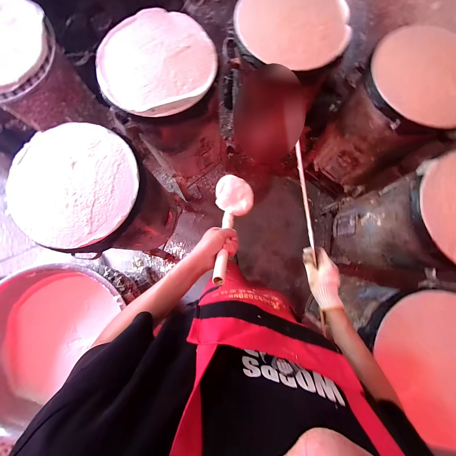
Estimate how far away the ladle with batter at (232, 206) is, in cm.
46.0
